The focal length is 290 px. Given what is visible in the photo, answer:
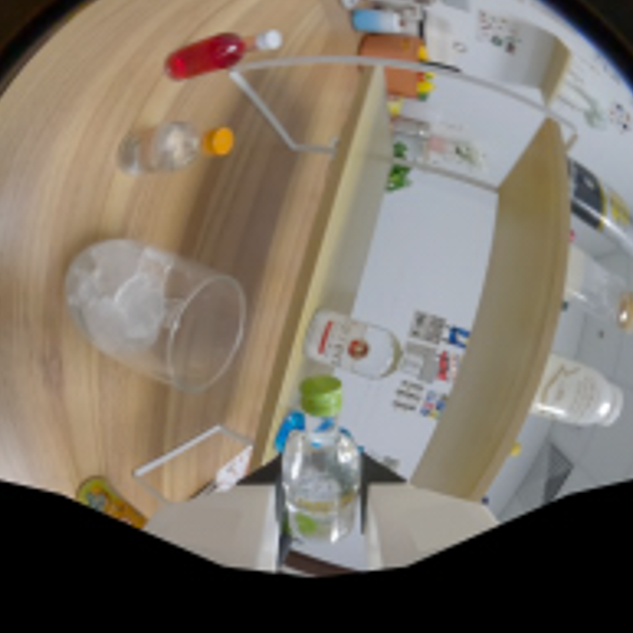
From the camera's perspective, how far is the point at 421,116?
54.4cm

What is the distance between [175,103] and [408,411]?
210.8cm

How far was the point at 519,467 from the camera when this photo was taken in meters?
1.657

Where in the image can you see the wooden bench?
(47,149)

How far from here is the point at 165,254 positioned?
139 millimetres

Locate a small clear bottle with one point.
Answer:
(162, 149)

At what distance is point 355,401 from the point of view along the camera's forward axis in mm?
2021

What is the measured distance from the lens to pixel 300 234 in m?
0.541

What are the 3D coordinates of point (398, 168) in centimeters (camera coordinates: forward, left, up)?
(123.9, -40.4, 72.9)

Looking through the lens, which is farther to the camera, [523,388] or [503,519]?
[503,519]

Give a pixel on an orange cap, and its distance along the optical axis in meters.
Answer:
(221,142), 0.141 meters

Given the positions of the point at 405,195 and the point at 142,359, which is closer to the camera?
the point at 142,359

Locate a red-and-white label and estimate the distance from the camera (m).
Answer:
(359,349), 0.192 m

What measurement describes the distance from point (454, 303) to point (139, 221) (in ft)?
6.424

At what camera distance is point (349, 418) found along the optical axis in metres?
2.036

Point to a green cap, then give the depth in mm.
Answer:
[319, 395], 101 mm

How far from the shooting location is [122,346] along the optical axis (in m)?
0.121

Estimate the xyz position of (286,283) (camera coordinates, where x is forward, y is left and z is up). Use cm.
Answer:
(55.3, 5.7, 6.4)

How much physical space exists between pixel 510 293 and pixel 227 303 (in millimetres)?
241

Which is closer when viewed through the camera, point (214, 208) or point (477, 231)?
point (214, 208)

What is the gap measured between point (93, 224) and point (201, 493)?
1.529 ft

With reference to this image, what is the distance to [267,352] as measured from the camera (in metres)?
0.562
